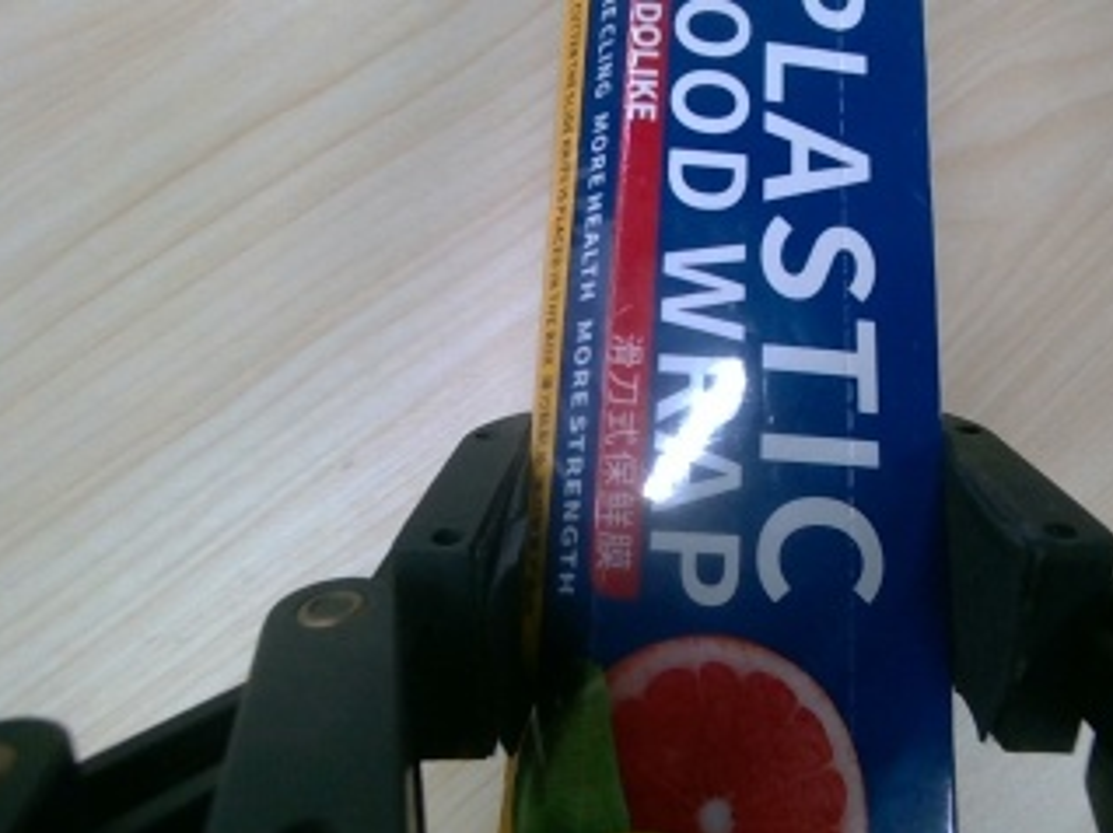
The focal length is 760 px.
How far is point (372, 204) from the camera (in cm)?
18.9
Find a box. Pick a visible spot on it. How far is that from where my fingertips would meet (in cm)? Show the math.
Where the fingertips would meet: pixel (712, 470), depth ≈ 11.4 cm
Box: pixel (736, 607), depth ≈ 7.7 cm
Forward = object depth - fingertip depth = 7.7 - 11.4 = -3.7 cm
Right of the fingertips ≈ -0.1 cm
Down from the fingertips ≈ 1.1 cm
Total distance = √(forward² + right² + down²) = √((-3.7)² + (-0.1)² + 1.1²) = 3.9 cm
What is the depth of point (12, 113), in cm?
18.4
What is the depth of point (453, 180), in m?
0.191
